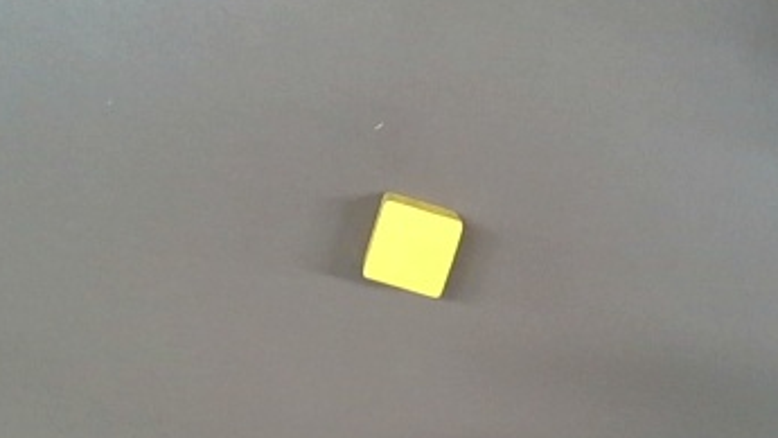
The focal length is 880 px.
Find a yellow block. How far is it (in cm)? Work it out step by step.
Location: (413, 233)
Endpoints: (400, 288), (425, 204)
Size in the image = √((425 - 400)² + (288 - 204)²) = 88 px
Actual size ≈ 5.3 cm
Depth = focal length × actual size / size in the image = 880 × 5.3 / 88 = 53.0 cm
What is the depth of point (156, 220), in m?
0.57
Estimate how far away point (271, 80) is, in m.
0.55
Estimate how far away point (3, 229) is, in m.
0.57
